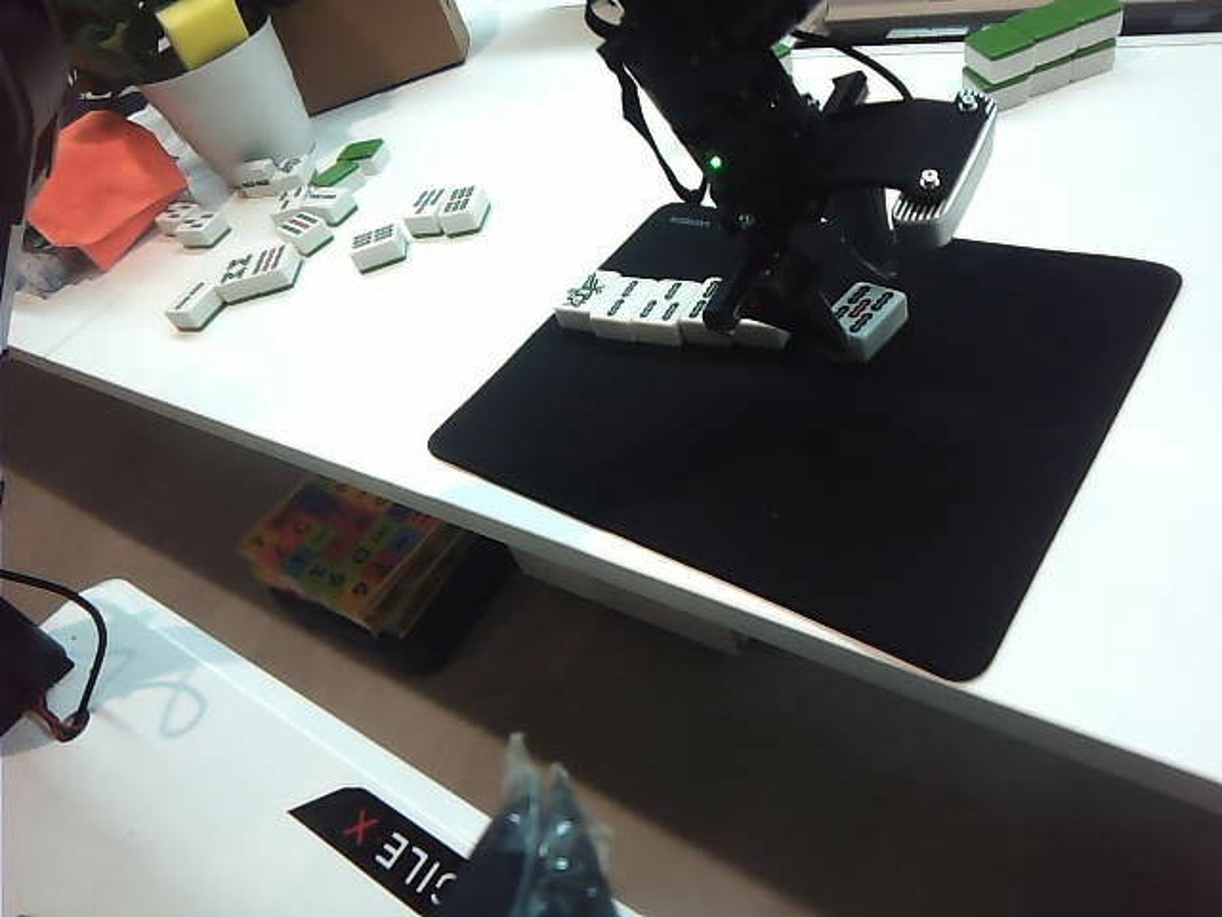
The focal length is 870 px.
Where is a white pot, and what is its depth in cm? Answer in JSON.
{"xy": [235, 106], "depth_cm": 91.6}
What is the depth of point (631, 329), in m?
0.567
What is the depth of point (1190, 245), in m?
0.494
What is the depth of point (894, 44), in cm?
76.6
